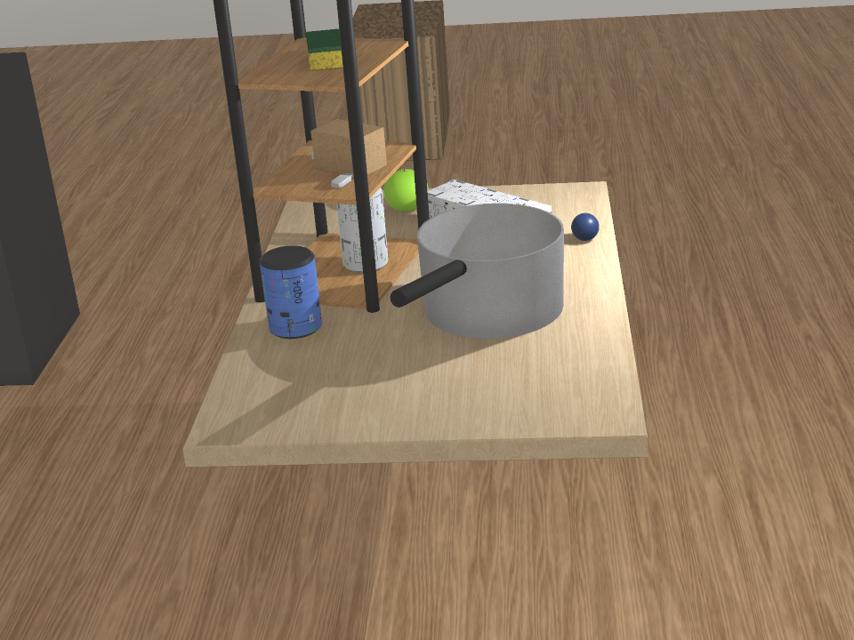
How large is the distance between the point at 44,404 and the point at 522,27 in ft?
12.005

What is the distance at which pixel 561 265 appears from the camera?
70.32 inches

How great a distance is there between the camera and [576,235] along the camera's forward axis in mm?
2015

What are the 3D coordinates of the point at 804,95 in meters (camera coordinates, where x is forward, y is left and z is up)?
(5.090, -1.456, 0.866)

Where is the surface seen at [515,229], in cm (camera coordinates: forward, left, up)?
(189.1, -12.7, 12.9)

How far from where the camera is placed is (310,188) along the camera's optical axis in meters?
1.848

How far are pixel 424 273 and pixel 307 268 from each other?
0.159 metres

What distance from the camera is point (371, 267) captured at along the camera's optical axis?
1826mm

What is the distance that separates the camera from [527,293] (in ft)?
5.714

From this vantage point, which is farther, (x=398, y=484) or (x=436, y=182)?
(x=436, y=182)

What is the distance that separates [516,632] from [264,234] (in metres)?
2.088

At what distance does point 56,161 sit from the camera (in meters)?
4.986

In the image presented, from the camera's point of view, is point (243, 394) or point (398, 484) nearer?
point (243, 394)

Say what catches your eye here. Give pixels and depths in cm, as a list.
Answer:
- USB stick (342, 180): 184.0 cm
- pot (494, 284): 172.4 cm

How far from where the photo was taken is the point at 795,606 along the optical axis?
2.443 meters

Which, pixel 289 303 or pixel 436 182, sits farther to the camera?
pixel 436 182

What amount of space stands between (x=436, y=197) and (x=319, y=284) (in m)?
0.248

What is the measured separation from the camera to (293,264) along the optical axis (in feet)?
5.751
